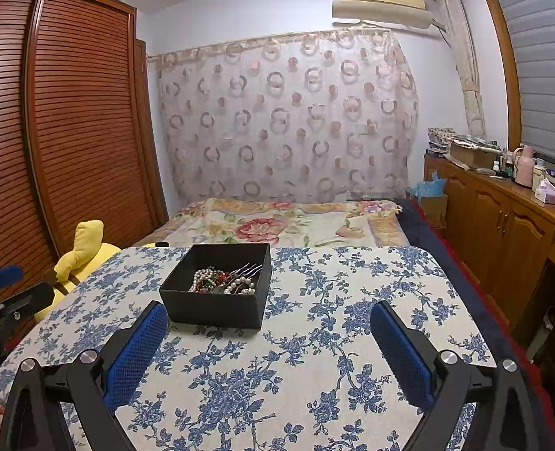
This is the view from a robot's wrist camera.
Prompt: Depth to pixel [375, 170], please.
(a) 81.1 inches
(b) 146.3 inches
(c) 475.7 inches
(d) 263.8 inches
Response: a

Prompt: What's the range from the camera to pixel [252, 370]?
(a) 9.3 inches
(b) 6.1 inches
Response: a

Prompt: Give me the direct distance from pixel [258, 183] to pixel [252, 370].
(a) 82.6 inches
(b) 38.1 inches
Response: a

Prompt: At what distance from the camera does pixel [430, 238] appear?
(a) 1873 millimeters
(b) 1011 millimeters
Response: b

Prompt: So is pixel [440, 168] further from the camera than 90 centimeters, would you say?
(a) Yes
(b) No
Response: a

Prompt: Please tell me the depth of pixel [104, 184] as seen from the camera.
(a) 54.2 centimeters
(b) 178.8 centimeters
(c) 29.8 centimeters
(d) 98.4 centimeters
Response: d

